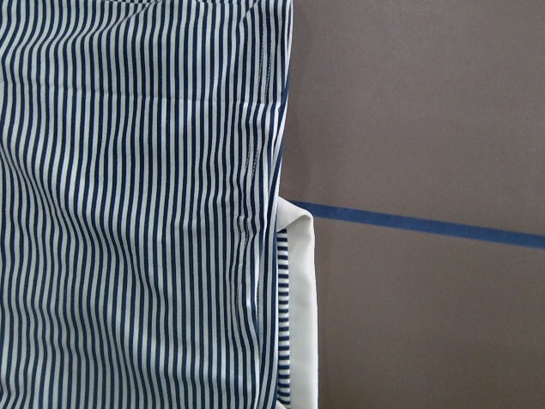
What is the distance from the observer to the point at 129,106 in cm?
28.5

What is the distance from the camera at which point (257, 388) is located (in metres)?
0.275

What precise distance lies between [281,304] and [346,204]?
0.086 meters

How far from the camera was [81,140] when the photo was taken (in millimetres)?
285

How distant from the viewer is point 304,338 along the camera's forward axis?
0.928ft

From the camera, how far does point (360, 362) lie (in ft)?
0.958

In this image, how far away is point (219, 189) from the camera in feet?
0.929

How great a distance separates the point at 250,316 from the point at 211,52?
0.613 feet

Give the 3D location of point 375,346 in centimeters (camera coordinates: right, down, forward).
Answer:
(7.6, 10.5, 29.2)

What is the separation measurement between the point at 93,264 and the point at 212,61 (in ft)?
0.550

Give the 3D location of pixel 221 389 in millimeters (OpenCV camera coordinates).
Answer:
(-36, 130, 278)

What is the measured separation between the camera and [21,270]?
28.6 cm

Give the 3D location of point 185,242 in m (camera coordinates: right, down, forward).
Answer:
(-0.062, 0.027, 0.282)

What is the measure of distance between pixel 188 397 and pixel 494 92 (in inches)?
12.46

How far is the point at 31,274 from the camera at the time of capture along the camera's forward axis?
0.935ft

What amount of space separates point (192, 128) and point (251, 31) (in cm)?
8.2

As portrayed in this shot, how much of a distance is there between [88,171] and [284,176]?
0.463 ft

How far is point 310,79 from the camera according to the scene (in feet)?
0.971
